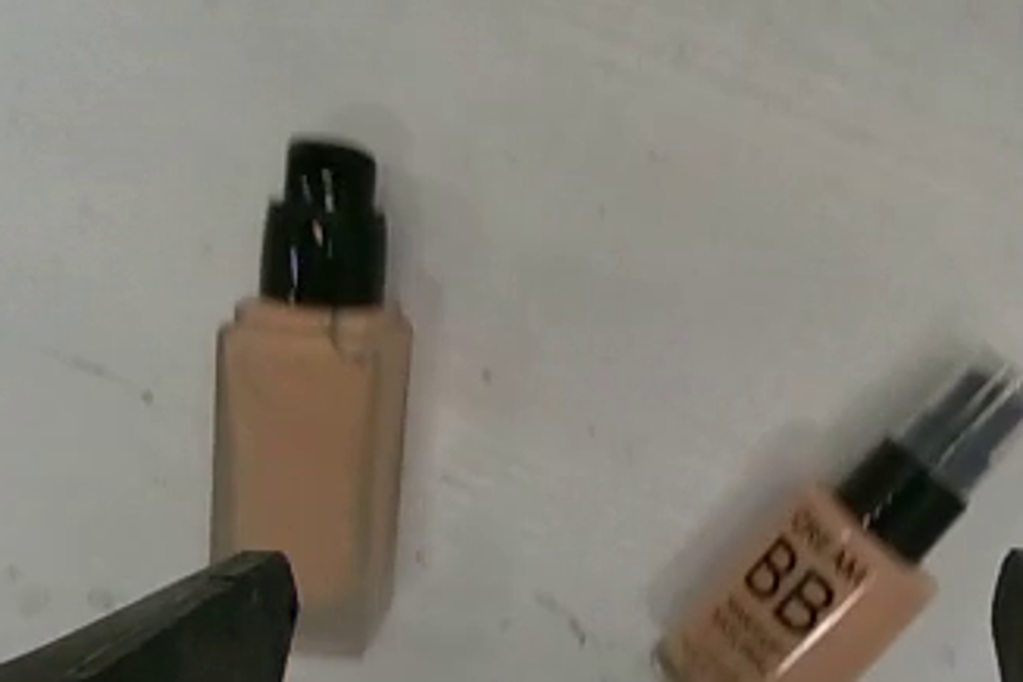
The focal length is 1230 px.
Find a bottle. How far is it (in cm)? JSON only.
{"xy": [311, 355], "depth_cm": 22.4}
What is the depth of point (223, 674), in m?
0.126
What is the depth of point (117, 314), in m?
0.252
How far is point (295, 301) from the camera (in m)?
0.223
